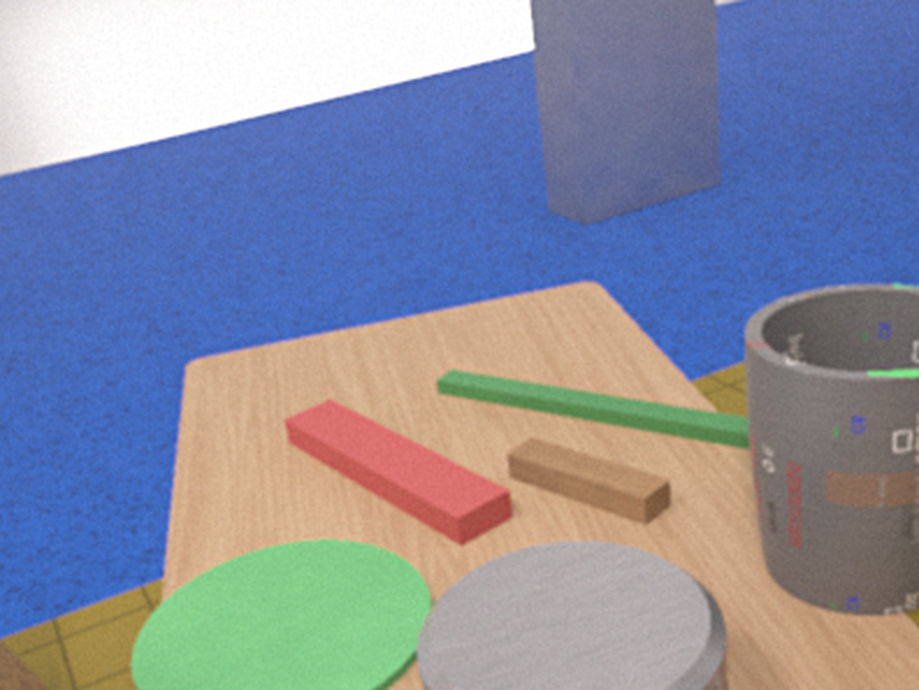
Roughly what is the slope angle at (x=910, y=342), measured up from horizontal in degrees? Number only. 89
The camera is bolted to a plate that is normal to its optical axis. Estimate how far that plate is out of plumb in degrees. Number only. 23
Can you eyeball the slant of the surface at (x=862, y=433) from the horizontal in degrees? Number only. 89
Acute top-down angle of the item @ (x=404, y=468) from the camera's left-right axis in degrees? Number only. 52
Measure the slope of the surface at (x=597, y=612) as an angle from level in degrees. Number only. 0
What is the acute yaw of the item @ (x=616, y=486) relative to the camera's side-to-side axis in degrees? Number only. 44
